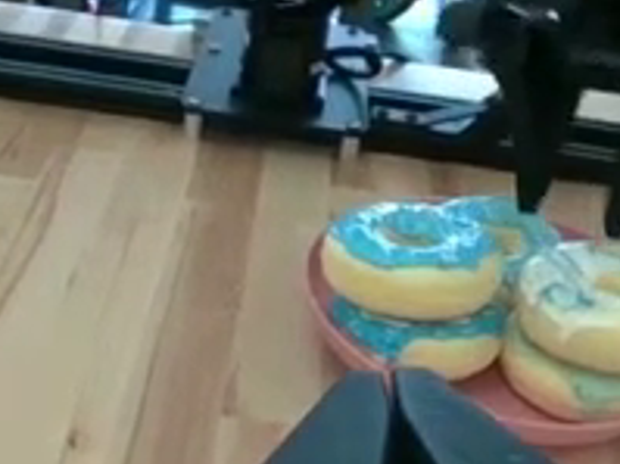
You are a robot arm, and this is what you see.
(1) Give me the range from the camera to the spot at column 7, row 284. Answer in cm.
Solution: 52.2
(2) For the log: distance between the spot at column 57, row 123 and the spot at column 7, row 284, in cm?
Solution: 20.4
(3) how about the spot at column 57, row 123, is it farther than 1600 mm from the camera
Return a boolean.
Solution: false
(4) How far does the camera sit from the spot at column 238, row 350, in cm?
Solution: 50.2
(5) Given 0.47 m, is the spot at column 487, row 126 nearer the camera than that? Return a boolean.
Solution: false
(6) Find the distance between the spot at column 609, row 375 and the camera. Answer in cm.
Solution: 46.0
